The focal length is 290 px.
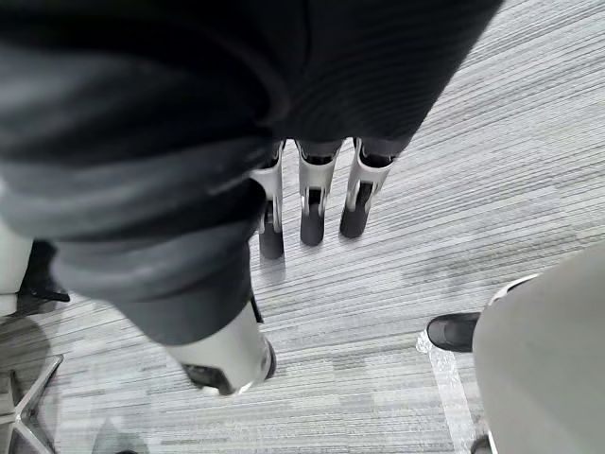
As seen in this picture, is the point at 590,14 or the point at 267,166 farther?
the point at 590,14

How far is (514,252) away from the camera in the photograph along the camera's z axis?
1.629 feet

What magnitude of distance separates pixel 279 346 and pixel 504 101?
66.7cm

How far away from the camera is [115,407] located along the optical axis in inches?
32.74

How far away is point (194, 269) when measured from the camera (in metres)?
0.061

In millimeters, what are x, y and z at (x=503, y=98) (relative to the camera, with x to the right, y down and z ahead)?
(391, -262, 538)

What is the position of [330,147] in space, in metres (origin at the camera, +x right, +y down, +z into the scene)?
(0.014, -0.035, 0.109)

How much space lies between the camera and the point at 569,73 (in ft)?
1.636

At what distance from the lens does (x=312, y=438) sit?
0.587 m

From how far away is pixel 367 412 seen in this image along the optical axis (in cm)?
55.4

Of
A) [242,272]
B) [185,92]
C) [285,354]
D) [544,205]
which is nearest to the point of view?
[185,92]

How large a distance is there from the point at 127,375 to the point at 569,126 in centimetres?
117.3

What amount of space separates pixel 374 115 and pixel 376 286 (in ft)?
1.810

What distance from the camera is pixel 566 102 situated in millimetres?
494

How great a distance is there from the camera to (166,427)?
74.5cm

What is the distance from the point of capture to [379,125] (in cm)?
7.1

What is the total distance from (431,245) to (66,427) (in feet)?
3.941

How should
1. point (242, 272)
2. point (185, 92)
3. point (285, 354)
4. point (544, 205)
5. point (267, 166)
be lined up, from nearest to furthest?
point (185, 92)
point (242, 272)
point (267, 166)
point (544, 205)
point (285, 354)

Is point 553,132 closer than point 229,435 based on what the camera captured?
Yes

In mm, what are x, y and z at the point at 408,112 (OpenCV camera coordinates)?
(26, -29, 67)

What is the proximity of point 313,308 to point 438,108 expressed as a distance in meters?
0.487

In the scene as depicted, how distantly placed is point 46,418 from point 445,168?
1.402m
